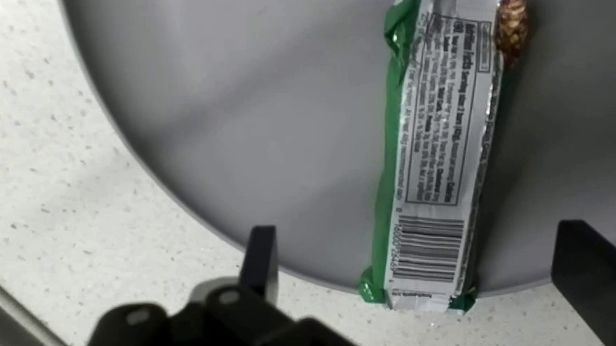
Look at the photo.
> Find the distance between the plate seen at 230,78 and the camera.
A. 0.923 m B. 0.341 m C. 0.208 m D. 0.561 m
C
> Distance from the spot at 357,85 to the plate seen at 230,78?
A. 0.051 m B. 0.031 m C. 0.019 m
A
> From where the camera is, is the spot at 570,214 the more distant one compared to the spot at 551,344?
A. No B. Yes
A
